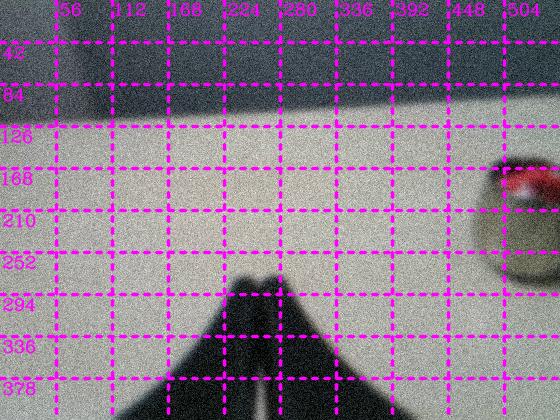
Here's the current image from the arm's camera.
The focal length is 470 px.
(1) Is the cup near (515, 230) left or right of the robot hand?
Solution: Right, no doubt.
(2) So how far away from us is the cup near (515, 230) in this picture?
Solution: Approximately 14.6 inches.
